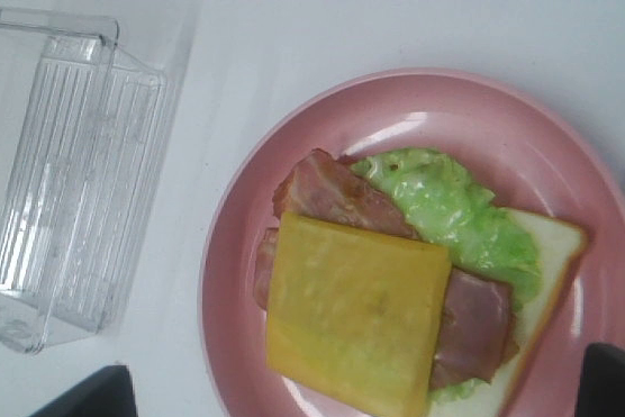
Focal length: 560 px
Prompt: If the bread slice located at (464, 413) and the cheese located at (354, 292) were packed into a tray keeping their left-to-right order from the photo, which end would the bread slice located at (464, 413) go in, right or left?
a: left
b: right
Response: b

Prompt: As a shutter curtain closes across the frame starting from the right, which is hidden last, the cheese located at (354, 292) or the bread slice located at (464, 413)?
a: the cheese
b: the bread slice
Response: a

Prompt: To drag a selection box from the center of the bread slice located at (464, 413) to the center of the cheese located at (354, 292) in top-origin pixel coordinates, would the y displacement be positive or negative?
a: positive
b: negative
Response: b

